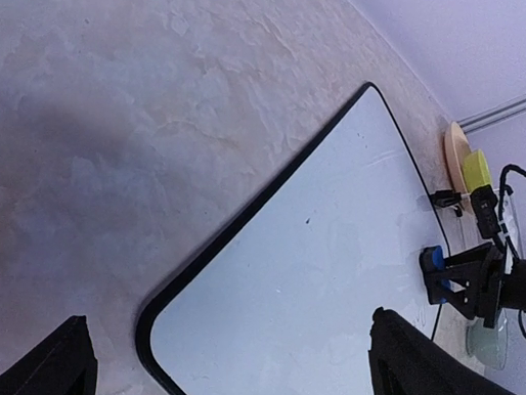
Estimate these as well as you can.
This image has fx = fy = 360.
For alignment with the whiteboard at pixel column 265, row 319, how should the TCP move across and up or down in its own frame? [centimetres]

2.3 cm right, then 9.6 cm down

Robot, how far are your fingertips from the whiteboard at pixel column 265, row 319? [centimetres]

12.8 cm

